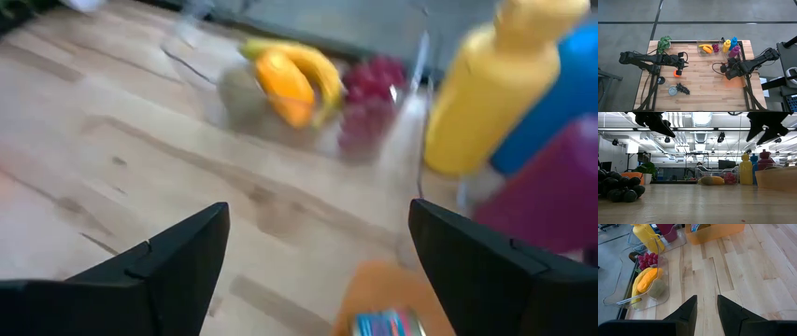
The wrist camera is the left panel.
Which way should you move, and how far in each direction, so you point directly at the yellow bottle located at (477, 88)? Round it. Right: 13 centimeters, then up: 3 centimeters.
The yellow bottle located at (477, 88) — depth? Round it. 23 centimeters.
